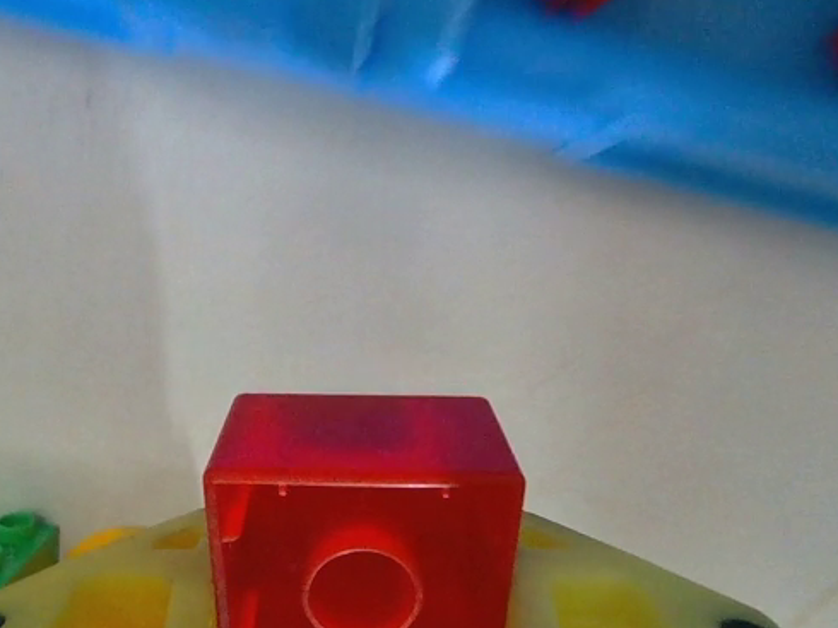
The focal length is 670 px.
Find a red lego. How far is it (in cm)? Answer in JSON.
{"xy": [361, 553], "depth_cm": 6.6}
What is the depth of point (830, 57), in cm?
15.6
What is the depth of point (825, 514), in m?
0.175
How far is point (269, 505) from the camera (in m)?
0.064
